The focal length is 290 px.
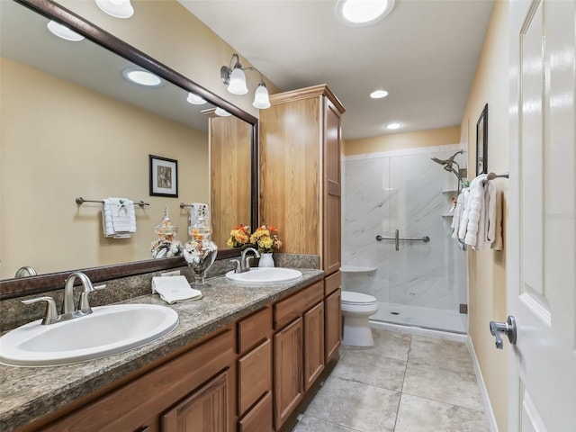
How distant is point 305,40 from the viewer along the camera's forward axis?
6.09 feet

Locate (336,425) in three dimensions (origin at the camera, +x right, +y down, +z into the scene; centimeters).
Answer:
(28, 123, 168)

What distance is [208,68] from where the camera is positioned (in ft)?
5.86

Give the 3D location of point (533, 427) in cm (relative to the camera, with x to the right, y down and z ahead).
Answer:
(51, 44, 59)

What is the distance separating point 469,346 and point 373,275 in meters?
1.43

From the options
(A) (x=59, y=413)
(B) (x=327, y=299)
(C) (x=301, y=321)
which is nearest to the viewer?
(A) (x=59, y=413)

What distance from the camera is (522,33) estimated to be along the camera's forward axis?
0.71 meters

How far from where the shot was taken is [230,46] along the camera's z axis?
194 cm

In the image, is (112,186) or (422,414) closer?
(112,186)

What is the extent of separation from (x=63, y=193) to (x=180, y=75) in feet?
2.94

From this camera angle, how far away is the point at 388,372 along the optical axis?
2.27 metres

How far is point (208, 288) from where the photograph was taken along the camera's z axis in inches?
58.7

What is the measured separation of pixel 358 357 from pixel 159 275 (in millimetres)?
1931

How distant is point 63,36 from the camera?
3.62 ft

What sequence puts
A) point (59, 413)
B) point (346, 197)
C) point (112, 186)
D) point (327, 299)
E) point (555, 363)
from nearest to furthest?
point (555, 363) → point (59, 413) → point (112, 186) → point (327, 299) → point (346, 197)

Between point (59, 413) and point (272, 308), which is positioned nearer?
point (59, 413)

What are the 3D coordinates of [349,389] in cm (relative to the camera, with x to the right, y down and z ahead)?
(44, 124, 205)

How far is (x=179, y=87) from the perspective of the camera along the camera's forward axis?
1.59m

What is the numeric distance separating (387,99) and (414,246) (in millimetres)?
1936

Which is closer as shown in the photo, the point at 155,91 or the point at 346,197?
the point at 155,91

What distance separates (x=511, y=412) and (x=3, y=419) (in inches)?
45.1

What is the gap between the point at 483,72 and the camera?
190cm

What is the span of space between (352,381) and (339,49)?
7.86ft
